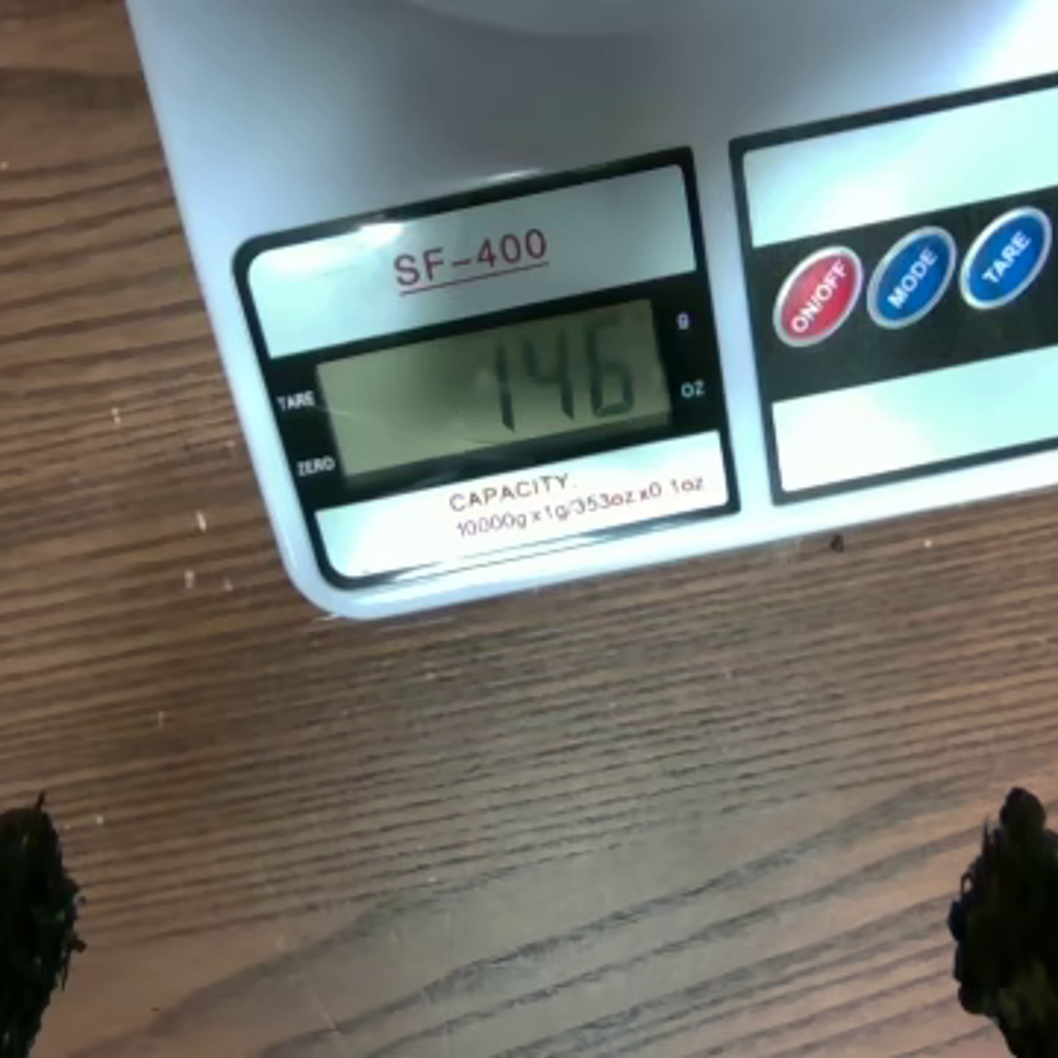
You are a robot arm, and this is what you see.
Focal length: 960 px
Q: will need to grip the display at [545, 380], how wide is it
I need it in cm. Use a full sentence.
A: Edge to edge, the display at [545, 380] spans 1.8 centimeters.
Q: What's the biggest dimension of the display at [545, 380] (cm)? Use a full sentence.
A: Taking its longest dimension, the display at [545, 380] measures about 5.1 centimeters.
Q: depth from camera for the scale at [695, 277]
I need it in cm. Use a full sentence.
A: The scale at [695, 277] is at a depth of 14.2 centimeters.
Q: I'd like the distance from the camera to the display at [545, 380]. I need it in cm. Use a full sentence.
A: The display at [545, 380] lies at roughly 14.7 centimeters from the camera.
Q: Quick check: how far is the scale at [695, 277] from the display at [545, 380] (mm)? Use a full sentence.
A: distance from the scale at [695, 277] to the display at [545, 380] is roughly 27 millimeters
